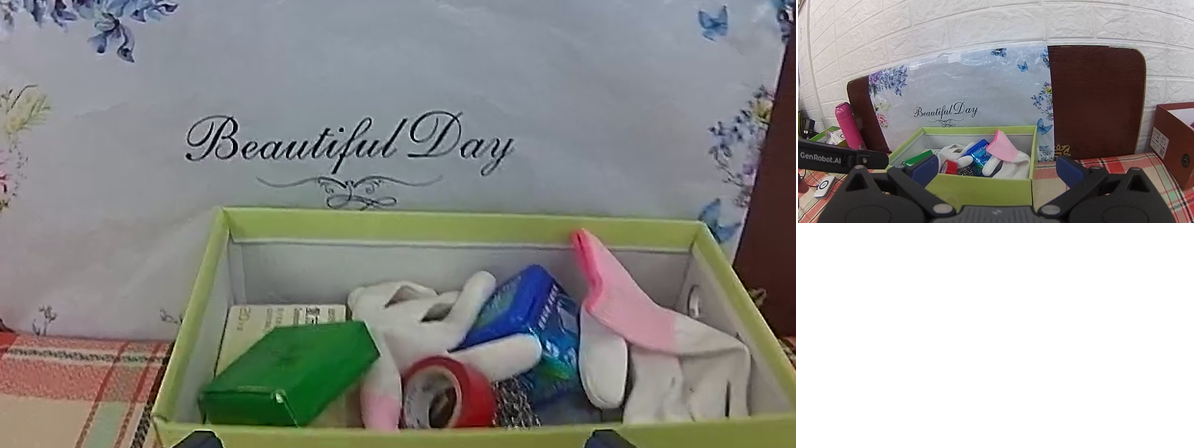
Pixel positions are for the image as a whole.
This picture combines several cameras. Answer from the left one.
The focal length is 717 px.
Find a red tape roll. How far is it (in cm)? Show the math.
Position in the image: (448, 391)
Edge pixels: (404, 392), (496, 392)
Apparent span = 496 - 404 = 92 px
True span: about 4.4 cm
Distance = focal length * true span / apparent span = 717 * 4.4 / 92 = 34.3 cm
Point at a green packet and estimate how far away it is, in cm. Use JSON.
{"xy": [290, 377], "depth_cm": 29.2}
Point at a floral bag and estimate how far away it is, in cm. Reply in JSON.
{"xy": [356, 79], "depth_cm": 35.1}
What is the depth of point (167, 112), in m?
0.354
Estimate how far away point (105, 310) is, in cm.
42.6
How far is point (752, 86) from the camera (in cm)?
36.0
